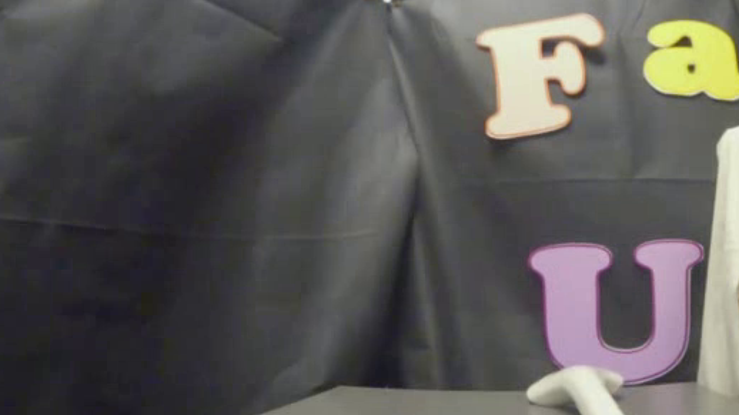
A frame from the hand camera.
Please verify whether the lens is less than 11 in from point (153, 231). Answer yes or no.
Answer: no
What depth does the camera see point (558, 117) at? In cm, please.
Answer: ~86.8 cm
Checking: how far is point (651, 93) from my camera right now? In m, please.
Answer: ~0.816 m
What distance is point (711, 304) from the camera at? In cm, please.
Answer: ~44.8 cm
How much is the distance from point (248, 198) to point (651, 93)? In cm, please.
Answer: ~79.4 cm
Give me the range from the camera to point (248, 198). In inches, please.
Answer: ~26.1 in
